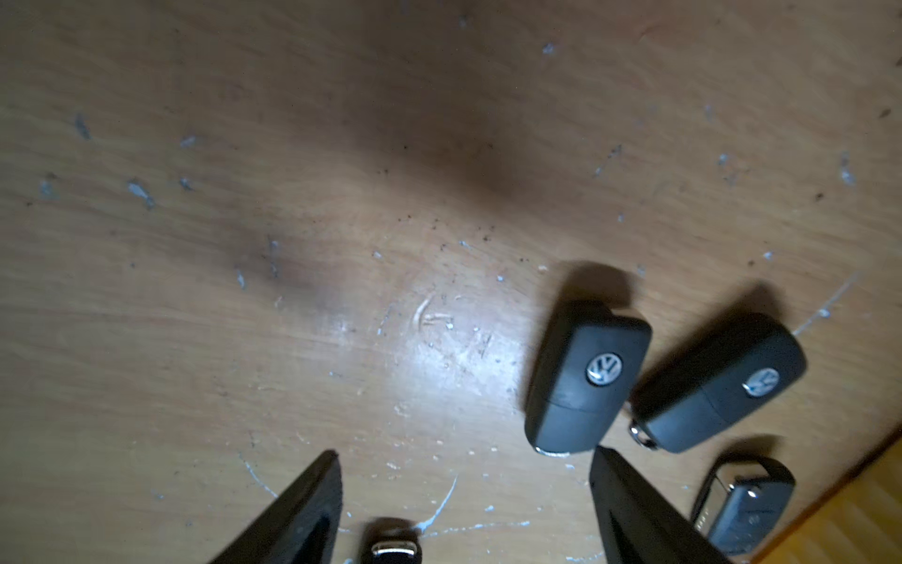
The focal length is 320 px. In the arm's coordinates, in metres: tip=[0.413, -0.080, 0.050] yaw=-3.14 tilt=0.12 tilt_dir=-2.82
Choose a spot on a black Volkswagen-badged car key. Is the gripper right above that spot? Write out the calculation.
Black Volkswagen-badged car key: pixel (589, 375)
Going straight down, the gripper lands at: (451, 376)
Error right in the image ~ 0.048 m
Error up in the image ~ 0.011 m
Image right, in the arm's axes = (cos(yaw), sin(yaw)) = (cos(-3.14), sin(-3.14)) = (-1.000, -0.002)
Image up, in the arm's axes = (-sin(yaw), cos(yaw)) = (0.002, -1.000)
Move = error right * image right + error up * image up = 0.048 * (-1.000, -0.002) + 0.011 * (0.002, -1.000) = (-0.048, -0.011) m
Goal = tip + move = (0.413, -0.080) + (-0.048, -0.011) = (0.365, -0.091) m
Length of the move = sqrt((-0.048)**2 + (-0.011)**2) = 0.049 m
Lined up (within 0.02 m)? 0.049 >= 0.02, so no
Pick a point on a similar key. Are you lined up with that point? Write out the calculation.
Similar key: pixel (718, 386)
Going straight down, the gripper lands at: (451, 376)
Error right in the image ~ 0.102 m
Error up in the image ~ 0.002 m
Image right, in the arm's axes = (cos(yaw), sin(yaw)) = (cos(-3.14), sin(-3.14)) = (-1.000, -0.002)
Image up, in the arm's axes = (-sin(yaw), cos(yaw)) = (0.002, -1.000)
Move = error right * image right + error up * image up = 0.102 * (-1.000, -0.002) + 0.002 * (0.002, -1.000) = (-0.102, -0.002) m
Goal = tip + move = (0.413, -0.080) + (-0.102, -0.002) = (0.311, -0.082) m
Length of the move = sqrt((-0.102)**2 + (-0.002)**2) = 0.102 m
Lined up (within 0.02 m)? 0.102 >= 0.02, so no
